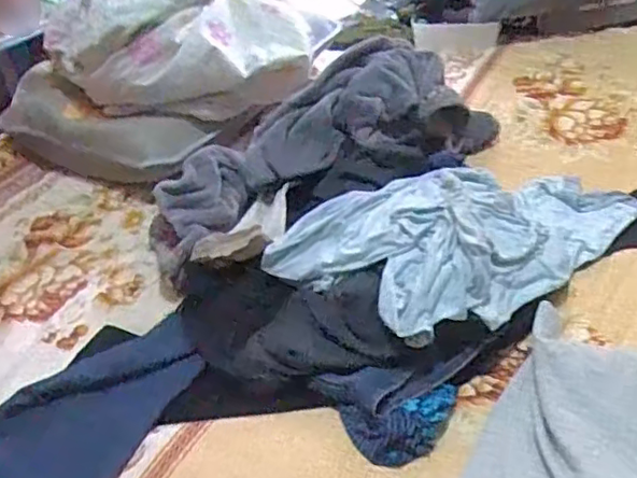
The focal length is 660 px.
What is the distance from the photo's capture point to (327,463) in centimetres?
67.9

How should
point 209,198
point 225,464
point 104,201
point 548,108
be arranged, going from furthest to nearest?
point 548,108, point 104,201, point 209,198, point 225,464

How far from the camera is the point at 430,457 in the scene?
0.689 m

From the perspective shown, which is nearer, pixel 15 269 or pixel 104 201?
pixel 15 269

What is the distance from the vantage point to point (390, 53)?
1.110m

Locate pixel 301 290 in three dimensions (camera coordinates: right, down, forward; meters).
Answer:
(-0.022, 0.066, 0.855)

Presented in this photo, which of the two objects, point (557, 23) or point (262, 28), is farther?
point (557, 23)

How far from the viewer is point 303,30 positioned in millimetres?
1177

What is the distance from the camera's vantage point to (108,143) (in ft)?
3.555

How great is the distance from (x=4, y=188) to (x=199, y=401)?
64.2 centimetres

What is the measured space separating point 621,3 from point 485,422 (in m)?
1.120

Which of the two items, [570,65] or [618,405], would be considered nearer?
[618,405]

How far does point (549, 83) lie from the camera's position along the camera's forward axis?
1315mm

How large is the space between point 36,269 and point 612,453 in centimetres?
81.3

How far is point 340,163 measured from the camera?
104.6 centimetres

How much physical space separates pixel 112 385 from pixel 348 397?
0.289 m

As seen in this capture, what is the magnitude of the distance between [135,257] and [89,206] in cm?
16.7

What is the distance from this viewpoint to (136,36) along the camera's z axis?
1.105m

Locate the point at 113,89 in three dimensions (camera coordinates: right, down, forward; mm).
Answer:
(-339, -247, 1093)

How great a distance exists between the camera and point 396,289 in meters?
0.782

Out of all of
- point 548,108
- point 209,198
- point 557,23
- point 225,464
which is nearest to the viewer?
point 225,464

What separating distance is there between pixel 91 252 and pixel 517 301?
633 millimetres

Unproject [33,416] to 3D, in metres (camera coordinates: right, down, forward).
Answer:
(-0.333, 0.207, 0.773)
